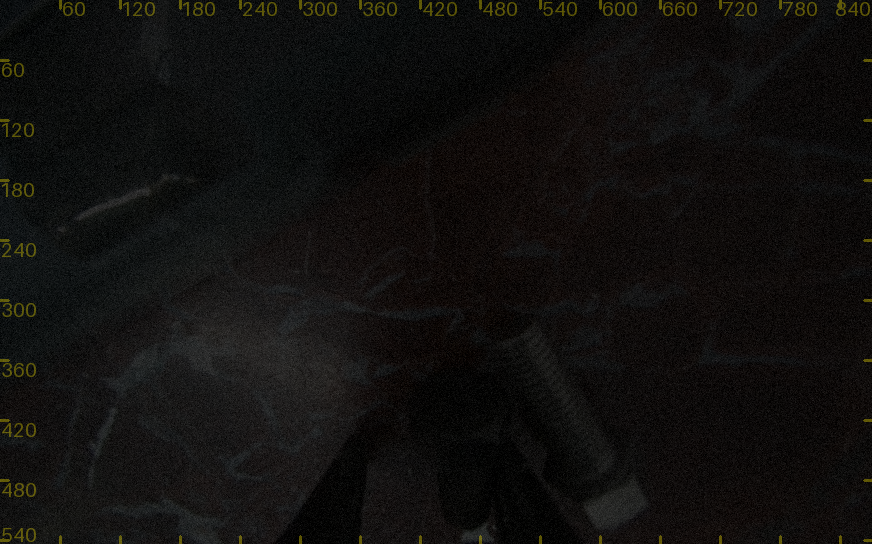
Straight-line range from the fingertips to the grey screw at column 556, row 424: 0.04 m.
